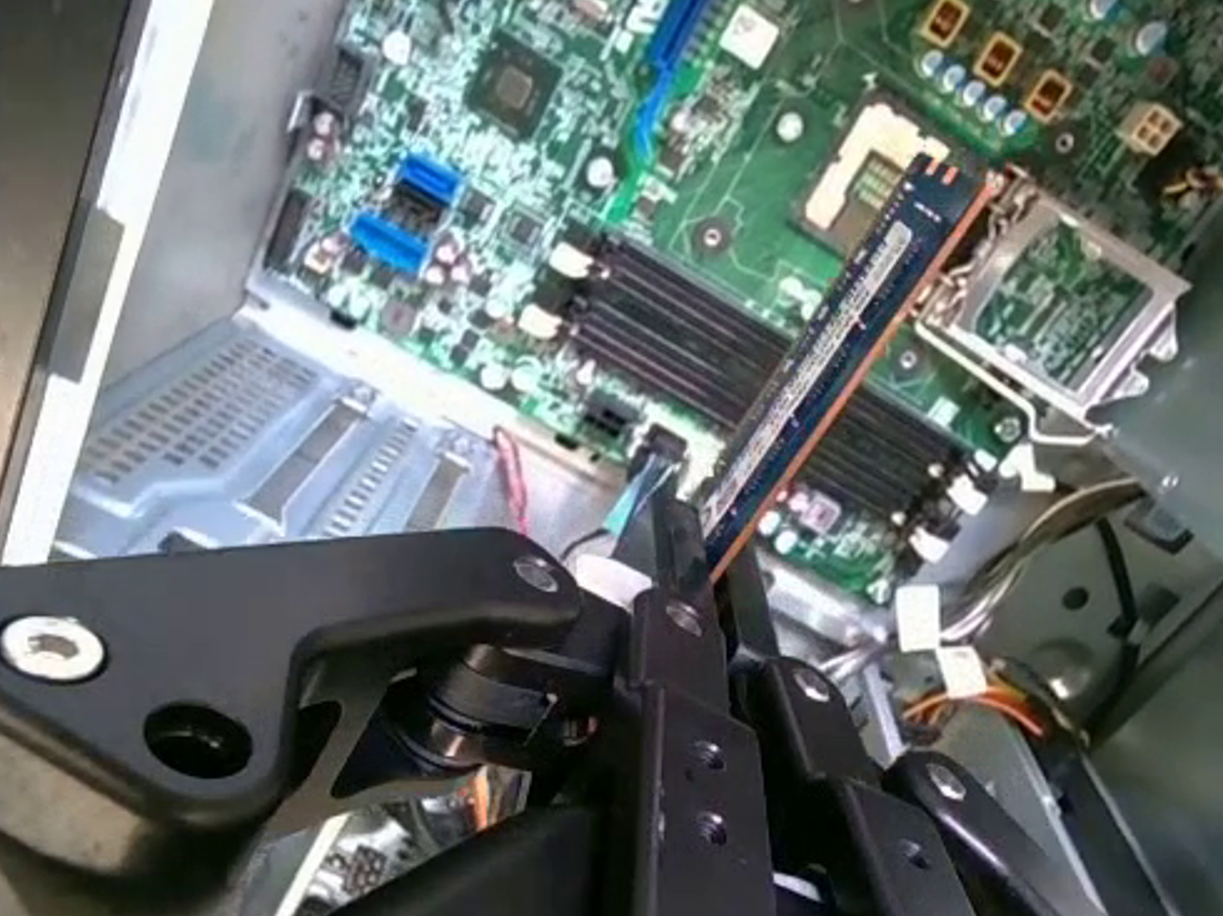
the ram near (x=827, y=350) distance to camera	13.4 centimeters
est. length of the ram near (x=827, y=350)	5.9 centimeters
